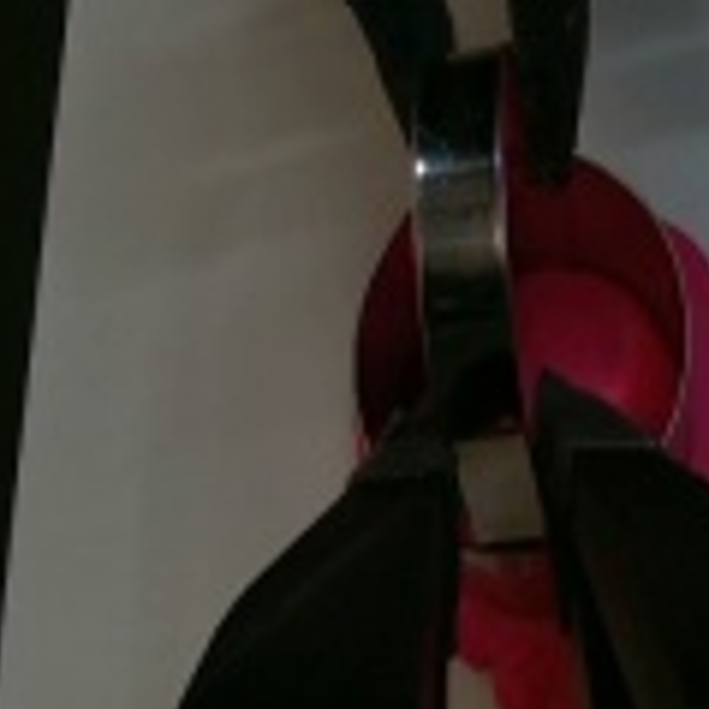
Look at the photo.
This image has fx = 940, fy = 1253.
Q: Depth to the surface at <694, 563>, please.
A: 3.5 in.
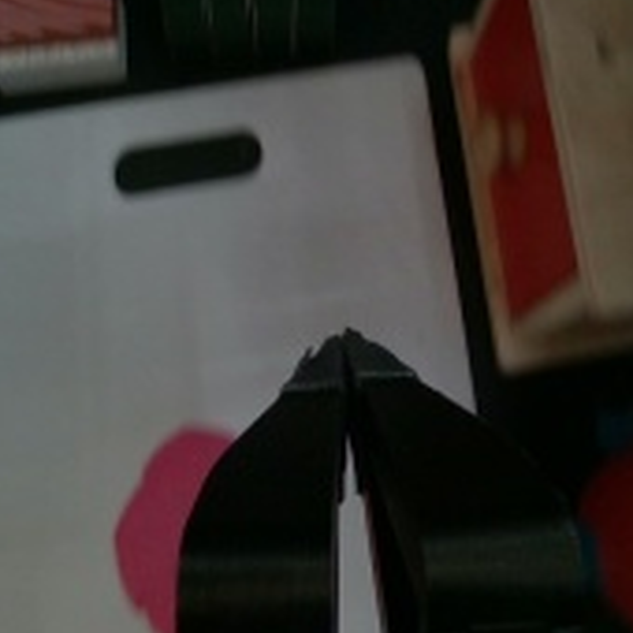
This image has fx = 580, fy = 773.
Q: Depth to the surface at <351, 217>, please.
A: 12.2 in.
